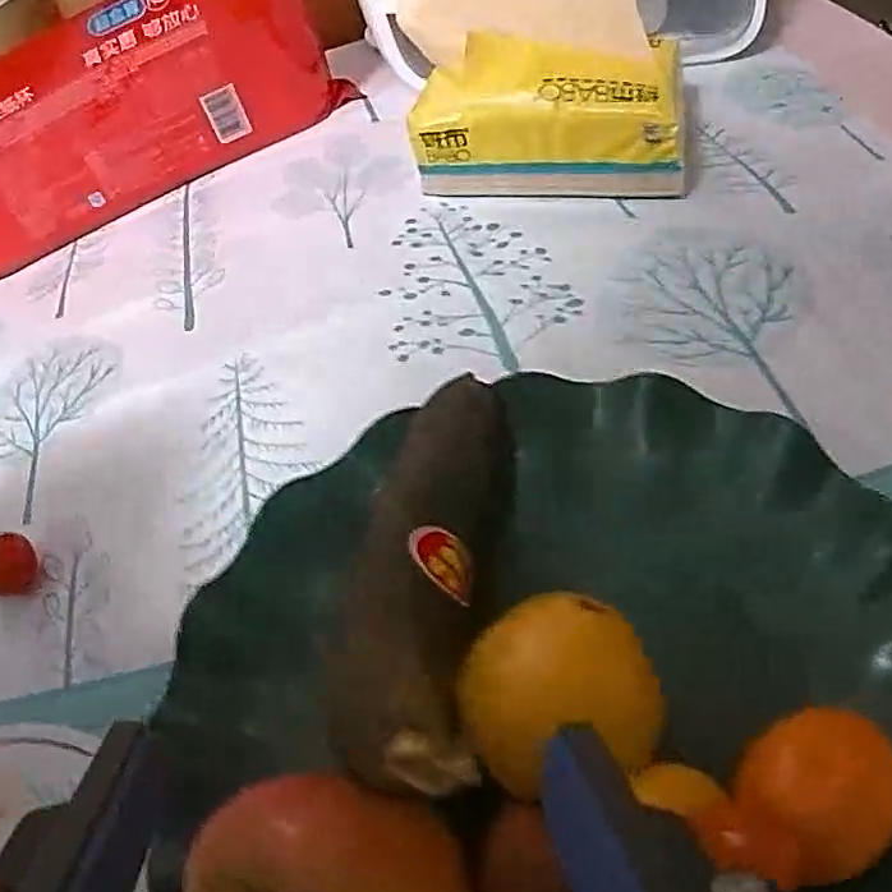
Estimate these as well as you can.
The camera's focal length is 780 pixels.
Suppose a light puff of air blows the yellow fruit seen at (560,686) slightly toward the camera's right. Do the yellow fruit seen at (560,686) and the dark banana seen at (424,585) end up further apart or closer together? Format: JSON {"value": "further apart"}
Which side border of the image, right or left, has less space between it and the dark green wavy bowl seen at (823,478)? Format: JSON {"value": "right"}
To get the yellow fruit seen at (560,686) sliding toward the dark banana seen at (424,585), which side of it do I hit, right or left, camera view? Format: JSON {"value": "right"}
